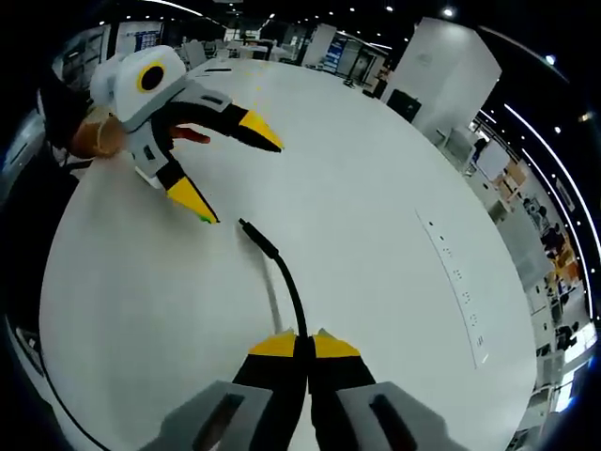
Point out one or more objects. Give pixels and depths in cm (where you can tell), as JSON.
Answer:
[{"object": "long port strip", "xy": [460, 282], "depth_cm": 24.7}, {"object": "data cable", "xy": [289, 287]}, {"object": "white table", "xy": [376, 160], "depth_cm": 37.1}]

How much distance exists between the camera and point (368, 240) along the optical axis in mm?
231

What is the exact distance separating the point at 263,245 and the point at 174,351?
0.121 meters

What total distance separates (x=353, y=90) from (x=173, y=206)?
1.269 metres

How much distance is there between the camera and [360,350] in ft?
0.502

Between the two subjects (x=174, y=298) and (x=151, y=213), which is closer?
(x=174, y=298)

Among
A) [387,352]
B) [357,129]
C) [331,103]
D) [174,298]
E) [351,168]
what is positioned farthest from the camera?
[331,103]

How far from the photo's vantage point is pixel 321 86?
28.50 inches

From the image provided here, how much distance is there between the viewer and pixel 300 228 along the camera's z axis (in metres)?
0.210

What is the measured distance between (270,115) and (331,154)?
172mm

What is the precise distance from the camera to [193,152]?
0.233 metres

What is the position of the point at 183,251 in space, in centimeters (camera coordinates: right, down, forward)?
(-10.9, 1.1, 15.7)

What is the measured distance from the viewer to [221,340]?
12.8 centimetres

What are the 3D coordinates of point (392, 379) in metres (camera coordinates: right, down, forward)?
(0.086, 0.134, 0.142)

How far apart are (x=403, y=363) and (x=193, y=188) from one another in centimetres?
25.1

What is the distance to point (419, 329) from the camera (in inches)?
7.09

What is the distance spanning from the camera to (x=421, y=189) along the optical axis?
1.214 feet

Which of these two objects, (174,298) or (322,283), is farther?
(322,283)
